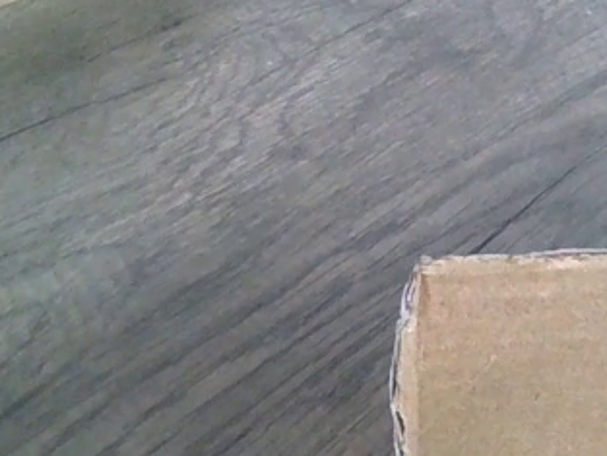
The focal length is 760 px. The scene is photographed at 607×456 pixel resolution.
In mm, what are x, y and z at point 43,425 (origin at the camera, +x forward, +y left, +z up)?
(234, 77, -59)

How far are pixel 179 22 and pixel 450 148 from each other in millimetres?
125

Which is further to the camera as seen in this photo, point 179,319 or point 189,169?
point 189,169

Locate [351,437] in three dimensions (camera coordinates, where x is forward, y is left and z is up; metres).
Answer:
(0.238, -0.015, -0.066)

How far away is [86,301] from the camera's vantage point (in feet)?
0.844

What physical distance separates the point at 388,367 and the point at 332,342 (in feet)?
0.068

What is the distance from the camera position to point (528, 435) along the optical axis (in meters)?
0.121

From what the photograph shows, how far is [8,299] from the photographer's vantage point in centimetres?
25.6

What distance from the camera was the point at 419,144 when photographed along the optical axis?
12.02 inches

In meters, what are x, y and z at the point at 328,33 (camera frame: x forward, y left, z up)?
(0.335, -0.012, 0.084)

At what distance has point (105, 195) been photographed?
0.920 ft

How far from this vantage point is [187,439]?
23.5 cm

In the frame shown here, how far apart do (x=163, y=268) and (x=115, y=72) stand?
0.091m

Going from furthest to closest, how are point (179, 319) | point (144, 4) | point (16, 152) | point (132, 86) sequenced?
1. point (144, 4)
2. point (132, 86)
3. point (16, 152)
4. point (179, 319)

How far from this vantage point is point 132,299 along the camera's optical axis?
0.259 m

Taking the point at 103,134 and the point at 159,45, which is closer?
the point at 103,134

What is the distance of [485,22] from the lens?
34.9 cm

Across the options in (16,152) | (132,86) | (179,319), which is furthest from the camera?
(132,86)

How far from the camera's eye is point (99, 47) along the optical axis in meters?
0.319

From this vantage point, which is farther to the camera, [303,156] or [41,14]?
[41,14]

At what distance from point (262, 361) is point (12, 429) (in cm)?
7.6

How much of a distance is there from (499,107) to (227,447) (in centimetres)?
18.2

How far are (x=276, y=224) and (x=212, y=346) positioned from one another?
2.06 inches
